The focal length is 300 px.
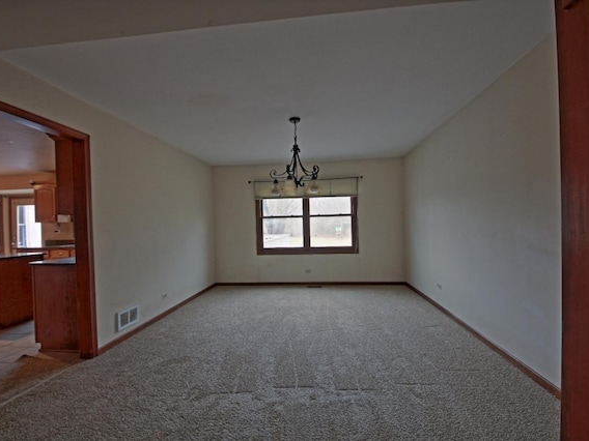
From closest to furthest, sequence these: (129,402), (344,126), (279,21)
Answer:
(279,21) < (129,402) < (344,126)

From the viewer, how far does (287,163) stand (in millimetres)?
5754

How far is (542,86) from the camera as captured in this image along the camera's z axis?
2077mm

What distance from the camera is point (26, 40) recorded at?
152cm

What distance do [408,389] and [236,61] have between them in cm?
272

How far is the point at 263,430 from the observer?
6.10 feet

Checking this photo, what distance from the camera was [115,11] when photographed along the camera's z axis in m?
1.30

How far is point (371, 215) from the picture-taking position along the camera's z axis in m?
5.72

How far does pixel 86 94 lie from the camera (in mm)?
2756

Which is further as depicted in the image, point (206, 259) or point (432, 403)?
point (206, 259)

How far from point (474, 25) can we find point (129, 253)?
3.79 metres

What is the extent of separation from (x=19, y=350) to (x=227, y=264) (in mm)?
3287

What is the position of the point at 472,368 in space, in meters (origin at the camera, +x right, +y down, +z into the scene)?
(1.49, 1.24, 2.50)

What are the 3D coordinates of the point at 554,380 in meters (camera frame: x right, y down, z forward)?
(1.83, 1.13, 2.09)

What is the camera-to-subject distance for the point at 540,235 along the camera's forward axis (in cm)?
216

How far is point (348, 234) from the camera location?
5.92 metres

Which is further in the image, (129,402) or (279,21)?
(129,402)

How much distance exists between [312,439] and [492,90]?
3093mm

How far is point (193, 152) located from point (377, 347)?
396 centimetres

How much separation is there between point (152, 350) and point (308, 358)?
1.58 m

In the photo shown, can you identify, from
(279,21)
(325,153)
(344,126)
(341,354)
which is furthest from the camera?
(325,153)

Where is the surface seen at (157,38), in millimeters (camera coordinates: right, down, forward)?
(-859, -1139, 1913)

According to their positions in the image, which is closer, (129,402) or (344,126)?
(129,402)
